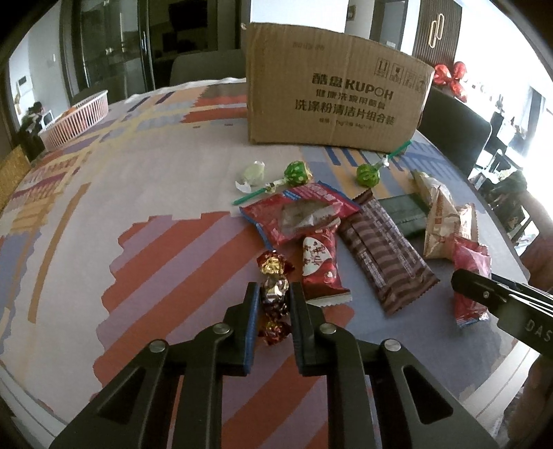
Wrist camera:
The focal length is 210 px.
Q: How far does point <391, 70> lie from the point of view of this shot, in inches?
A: 6.2 inches or so.
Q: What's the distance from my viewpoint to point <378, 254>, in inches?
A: It's 5.5 inches away.
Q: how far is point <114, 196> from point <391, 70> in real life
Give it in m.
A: Looks like 0.343 meters.
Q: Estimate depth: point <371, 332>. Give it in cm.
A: Point <371, 332> sits about 11.7 centimeters away.
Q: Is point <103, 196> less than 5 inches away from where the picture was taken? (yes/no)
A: No
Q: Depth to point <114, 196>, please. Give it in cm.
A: Point <114, 196> sits about 18.5 centimeters away.
